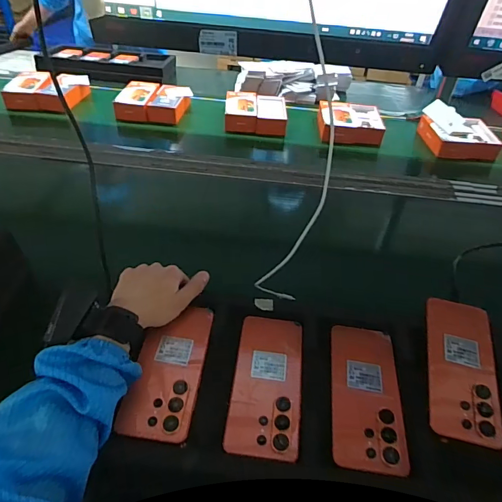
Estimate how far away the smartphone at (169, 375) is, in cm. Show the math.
Opposite edges: (189, 306), (157, 441)
Actual span across the view ≈ 15.9 cm
Span in pixels = √((189 - 157)² + (441 - 306)²) = 139 px
Focal length ≈ 390 px
Distance from the camera = focal length · actual span / span in pixels = 390 · 15.9 / 139 = 44.6 cm
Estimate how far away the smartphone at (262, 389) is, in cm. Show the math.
Opposite edges: (279, 319), (259, 458)
Actual span across the view ≈ 16.0 cm
Span in pixels = √((279 - 259)² + (458 - 319)²) = 140 px
Distance from the camera = focal length · actual span / span in pixels = 390 · 16.0 / 140 = 44.6 cm
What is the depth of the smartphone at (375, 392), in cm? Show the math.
Opposite edges: (366, 329), (372, 472)
Actual span across the view ≈ 16.1 cm
Span in pixels = √((372 - 366)² + (472 - 329)²) = 143 px
Distance from the camera = focal length · actual span / span in pixels = 390 · 16.1 / 143 = 43.9 cm
